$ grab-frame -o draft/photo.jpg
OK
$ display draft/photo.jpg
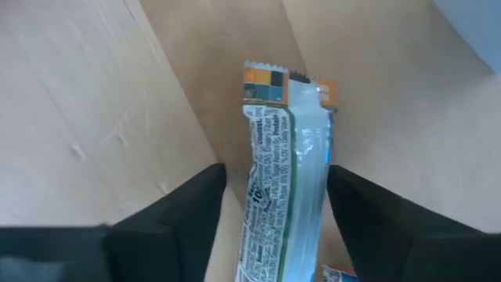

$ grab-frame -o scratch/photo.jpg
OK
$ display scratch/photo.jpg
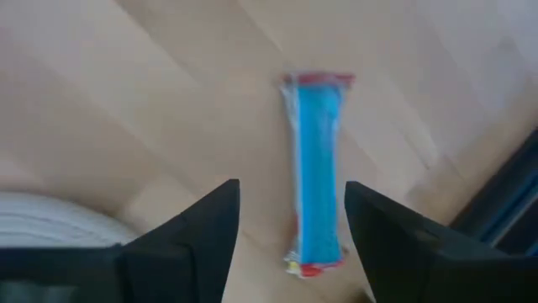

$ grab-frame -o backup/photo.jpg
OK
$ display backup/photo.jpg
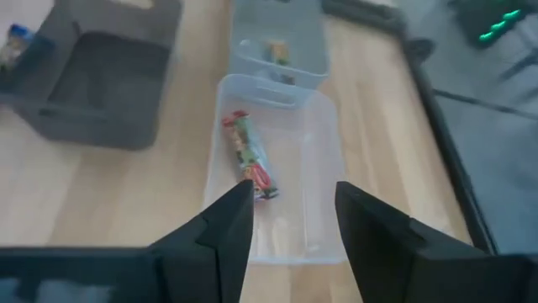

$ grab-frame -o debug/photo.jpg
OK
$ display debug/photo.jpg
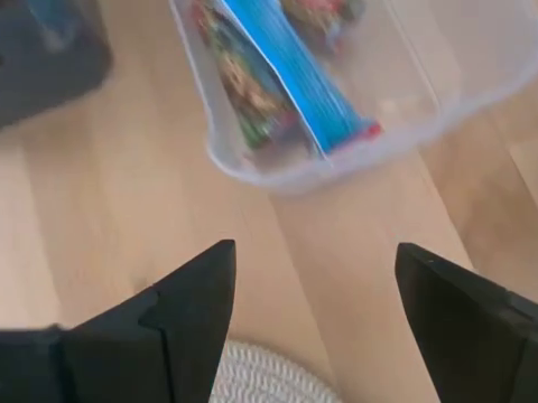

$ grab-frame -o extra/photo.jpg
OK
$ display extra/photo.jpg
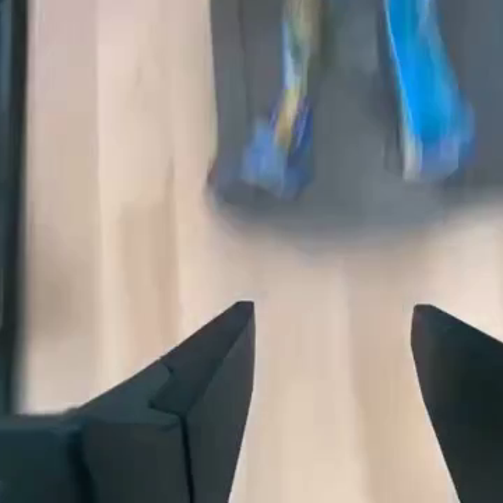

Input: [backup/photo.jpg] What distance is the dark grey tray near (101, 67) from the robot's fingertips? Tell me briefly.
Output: Estimated at 34.7 centimetres.
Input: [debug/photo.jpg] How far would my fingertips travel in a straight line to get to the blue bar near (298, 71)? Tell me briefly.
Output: About 12.9 centimetres from the blue bar near (298, 71).
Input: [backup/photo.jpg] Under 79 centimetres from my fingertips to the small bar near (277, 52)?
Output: yes
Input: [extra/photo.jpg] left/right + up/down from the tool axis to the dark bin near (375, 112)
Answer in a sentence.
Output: Adjust 3.8 centimetres right and 4.0 centimetres up.
